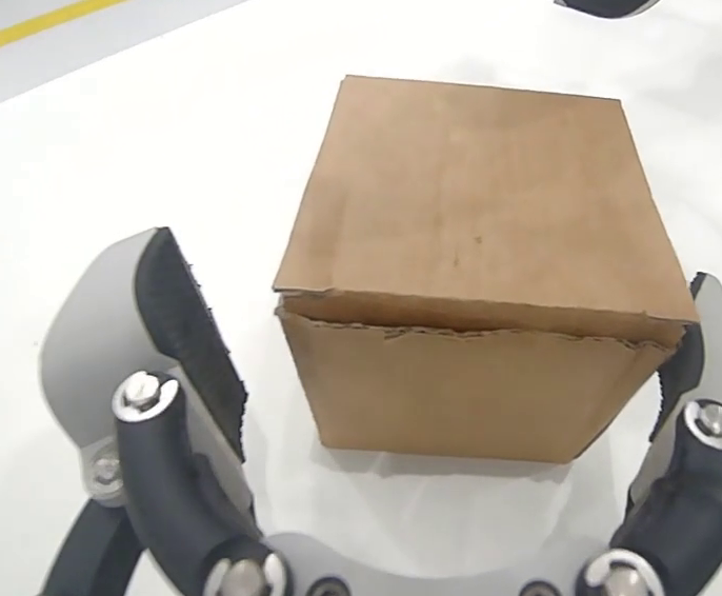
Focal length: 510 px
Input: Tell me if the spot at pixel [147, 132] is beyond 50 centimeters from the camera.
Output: No
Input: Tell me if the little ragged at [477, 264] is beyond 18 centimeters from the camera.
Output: No
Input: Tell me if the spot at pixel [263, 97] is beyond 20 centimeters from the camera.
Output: Yes
